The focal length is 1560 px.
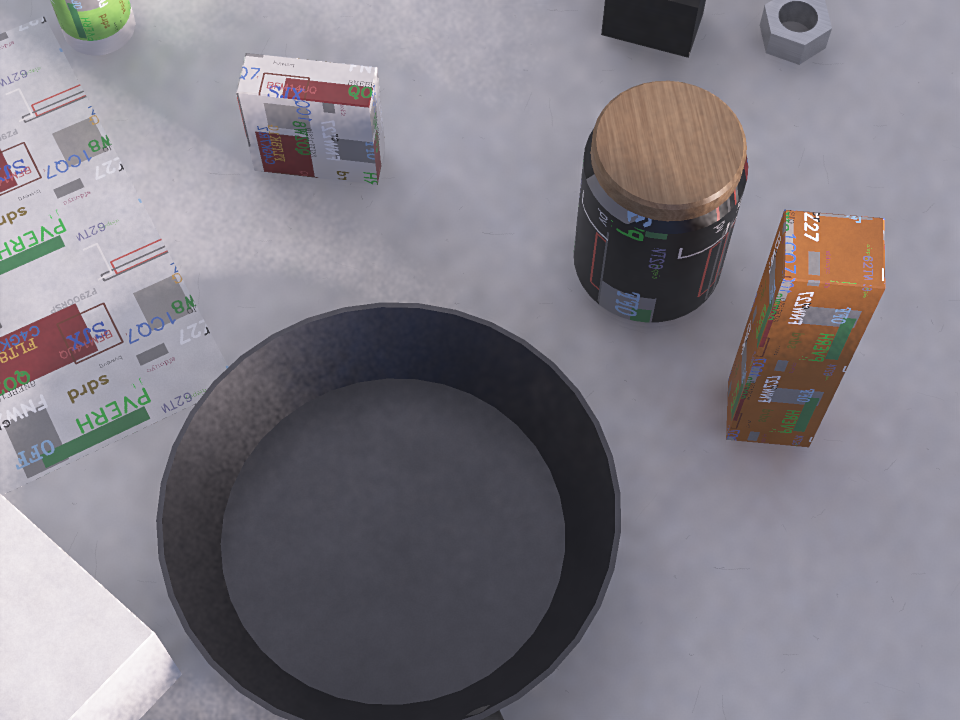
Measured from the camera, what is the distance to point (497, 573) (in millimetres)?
835

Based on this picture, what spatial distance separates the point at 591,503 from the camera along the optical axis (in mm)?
828

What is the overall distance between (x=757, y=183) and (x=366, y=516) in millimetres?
315

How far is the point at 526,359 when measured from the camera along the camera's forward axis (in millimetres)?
852

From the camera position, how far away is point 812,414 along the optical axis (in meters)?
0.832

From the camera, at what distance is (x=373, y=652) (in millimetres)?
816

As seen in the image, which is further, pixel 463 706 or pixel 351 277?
pixel 351 277

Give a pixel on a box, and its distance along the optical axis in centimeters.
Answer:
(312,118), 89.2 centimeters

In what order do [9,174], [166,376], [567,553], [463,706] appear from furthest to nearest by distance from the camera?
[9,174]
[166,376]
[567,553]
[463,706]

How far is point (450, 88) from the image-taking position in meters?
0.979

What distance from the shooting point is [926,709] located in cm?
80.7

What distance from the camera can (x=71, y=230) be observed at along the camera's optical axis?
934 millimetres

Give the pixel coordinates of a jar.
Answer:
(659, 200)

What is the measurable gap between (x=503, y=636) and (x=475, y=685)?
0.031m

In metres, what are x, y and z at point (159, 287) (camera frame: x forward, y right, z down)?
(0.917, -0.188, -0.042)

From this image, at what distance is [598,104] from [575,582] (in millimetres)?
318

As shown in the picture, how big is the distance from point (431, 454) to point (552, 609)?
0.364 ft

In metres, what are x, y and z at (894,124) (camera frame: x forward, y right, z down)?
(0.967, 0.256, -0.146)

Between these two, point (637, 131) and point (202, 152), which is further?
point (202, 152)
